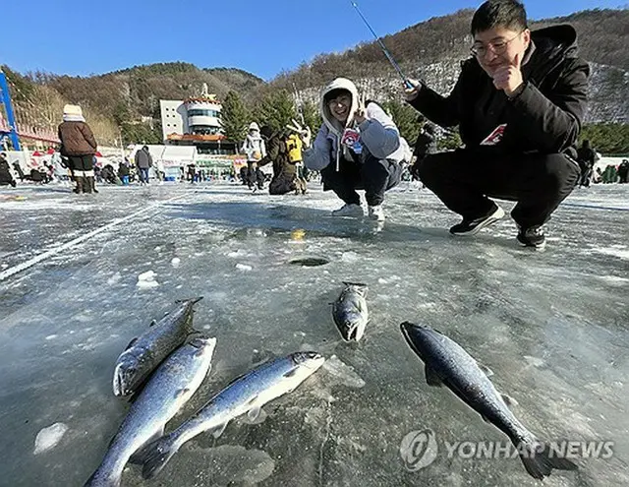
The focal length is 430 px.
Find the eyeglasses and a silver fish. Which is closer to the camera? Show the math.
Eyeglasses: at (492, 47), depth ≈ 130.7 cm
Silver fish: at (233, 405), depth ≈ 74.8 cm
Compare the depths: 74.8 < 130.7
Closer to the camera: silver fish
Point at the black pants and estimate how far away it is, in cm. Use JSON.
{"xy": [501, 183], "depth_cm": 164.7}
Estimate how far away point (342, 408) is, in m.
0.772
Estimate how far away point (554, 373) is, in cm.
84.5
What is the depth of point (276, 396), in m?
0.782
